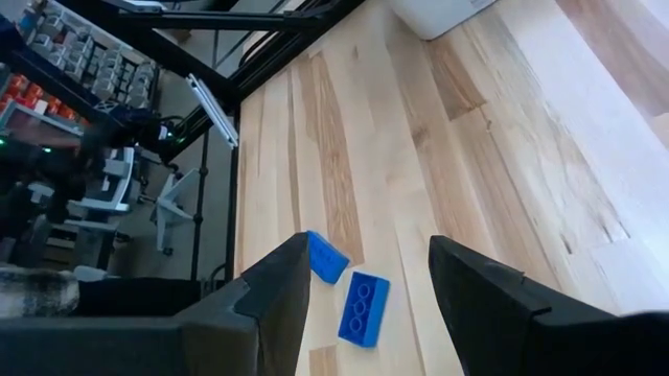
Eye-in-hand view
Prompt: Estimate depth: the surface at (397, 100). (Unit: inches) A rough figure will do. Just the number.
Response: 16

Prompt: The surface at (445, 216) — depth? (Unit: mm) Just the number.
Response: 324

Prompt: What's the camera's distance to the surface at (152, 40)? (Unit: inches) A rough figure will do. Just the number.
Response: 22

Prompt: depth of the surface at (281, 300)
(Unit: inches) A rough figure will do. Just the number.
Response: 3

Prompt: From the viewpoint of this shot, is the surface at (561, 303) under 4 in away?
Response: Yes.

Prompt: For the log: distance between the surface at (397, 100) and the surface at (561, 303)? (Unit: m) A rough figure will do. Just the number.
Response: 0.38

